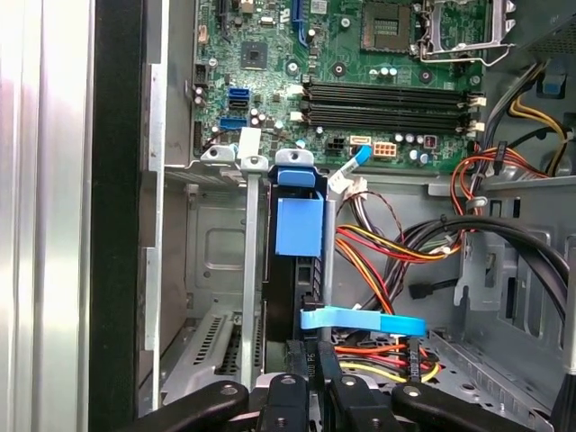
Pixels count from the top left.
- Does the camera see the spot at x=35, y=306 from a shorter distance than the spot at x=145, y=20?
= No.
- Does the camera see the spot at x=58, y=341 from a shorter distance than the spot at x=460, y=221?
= No.
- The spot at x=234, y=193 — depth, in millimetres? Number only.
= 310
